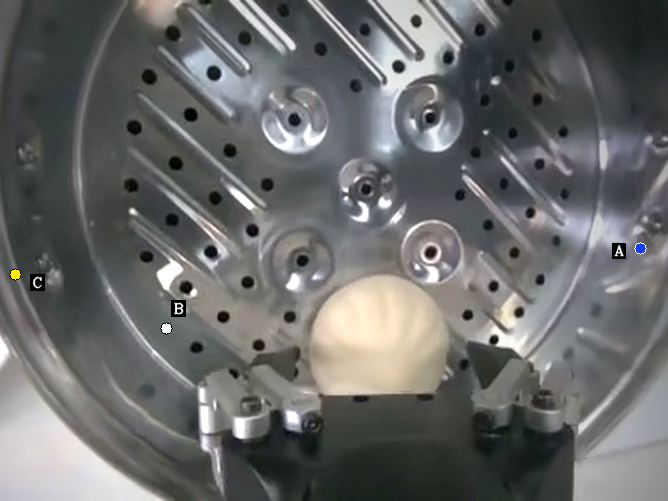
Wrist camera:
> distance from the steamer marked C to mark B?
8.2 cm.
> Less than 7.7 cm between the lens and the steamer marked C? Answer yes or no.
No.
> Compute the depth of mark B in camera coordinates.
23.9 cm.
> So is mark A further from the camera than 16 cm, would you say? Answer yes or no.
Yes.
